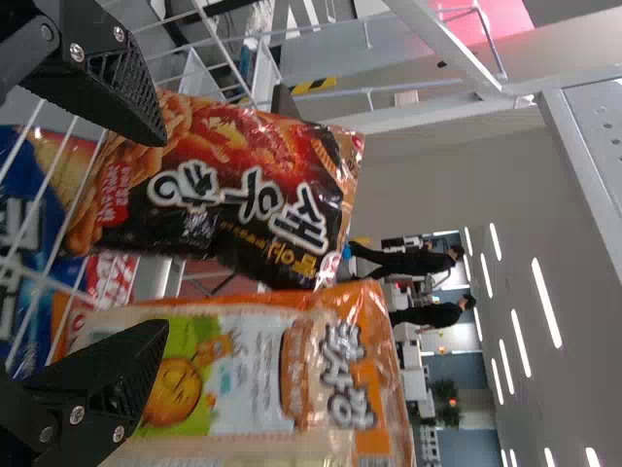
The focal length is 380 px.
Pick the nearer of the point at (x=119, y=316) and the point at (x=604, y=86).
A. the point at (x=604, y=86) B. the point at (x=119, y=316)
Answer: B
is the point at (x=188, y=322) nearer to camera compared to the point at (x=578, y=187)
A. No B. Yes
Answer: B
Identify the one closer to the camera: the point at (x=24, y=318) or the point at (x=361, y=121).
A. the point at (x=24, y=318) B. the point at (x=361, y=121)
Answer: A
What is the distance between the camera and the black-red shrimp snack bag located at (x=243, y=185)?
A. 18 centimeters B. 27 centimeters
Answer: B
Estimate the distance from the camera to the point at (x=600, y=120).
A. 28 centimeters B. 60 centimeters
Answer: A
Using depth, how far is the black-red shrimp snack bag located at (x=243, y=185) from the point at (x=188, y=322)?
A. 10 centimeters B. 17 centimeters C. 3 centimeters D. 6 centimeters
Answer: A
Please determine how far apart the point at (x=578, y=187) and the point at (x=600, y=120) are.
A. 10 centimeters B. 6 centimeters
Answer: B
